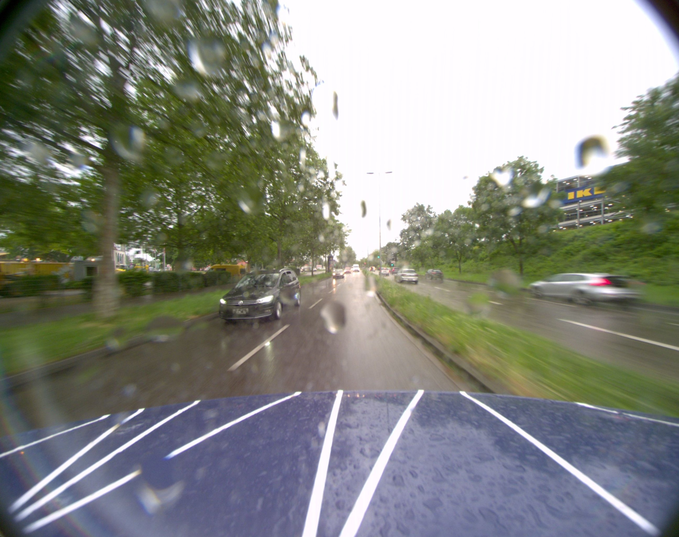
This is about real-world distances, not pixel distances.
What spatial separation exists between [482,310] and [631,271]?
17520 millimetres

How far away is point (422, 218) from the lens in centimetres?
7335

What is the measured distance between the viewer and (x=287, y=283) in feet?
29.6

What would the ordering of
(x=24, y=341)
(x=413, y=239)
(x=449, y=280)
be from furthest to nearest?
(x=413, y=239) > (x=449, y=280) > (x=24, y=341)

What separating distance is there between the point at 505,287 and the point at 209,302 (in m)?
21.6

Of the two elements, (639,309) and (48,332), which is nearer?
(48,332)

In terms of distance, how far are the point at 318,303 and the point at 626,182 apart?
610 inches

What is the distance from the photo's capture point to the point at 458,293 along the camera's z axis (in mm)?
15796

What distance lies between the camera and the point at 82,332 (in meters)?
6.10

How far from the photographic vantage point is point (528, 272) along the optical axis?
2722cm

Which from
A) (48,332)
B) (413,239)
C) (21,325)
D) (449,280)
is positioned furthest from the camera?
(413,239)

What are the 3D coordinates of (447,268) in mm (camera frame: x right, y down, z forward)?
(24968, -660, 55934)

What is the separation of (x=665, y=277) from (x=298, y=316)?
23033 millimetres

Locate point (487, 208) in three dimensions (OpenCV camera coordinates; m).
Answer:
(14.17, -6.03, 23.07)

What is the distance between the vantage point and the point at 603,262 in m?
21.2

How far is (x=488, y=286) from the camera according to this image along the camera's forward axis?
73.3 ft

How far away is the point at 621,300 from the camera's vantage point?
28.9 feet

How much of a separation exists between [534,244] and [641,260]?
689 cm

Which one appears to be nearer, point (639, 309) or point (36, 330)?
point (36, 330)

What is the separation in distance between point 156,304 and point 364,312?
1069 centimetres

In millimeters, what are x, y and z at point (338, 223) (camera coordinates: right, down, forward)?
(-418, -7825, 39088)

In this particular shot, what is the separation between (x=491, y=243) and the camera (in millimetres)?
24160

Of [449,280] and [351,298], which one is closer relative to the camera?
[351,298]
